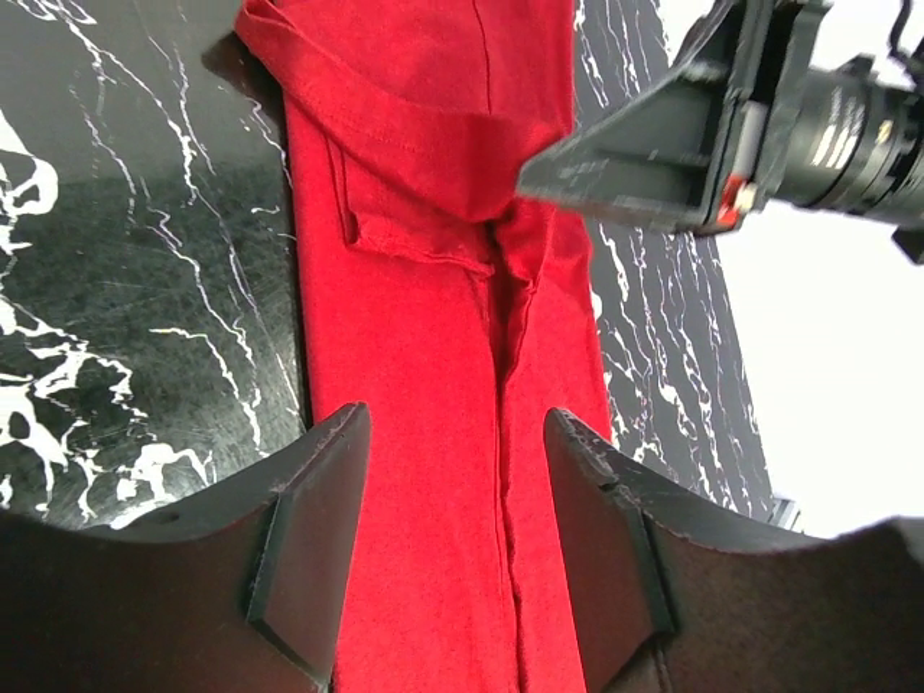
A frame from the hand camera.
Query: Is the red cloth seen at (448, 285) less than 27cm from the gripper's fingertips? Write 1 for yes and 0 for no.
Result: 1
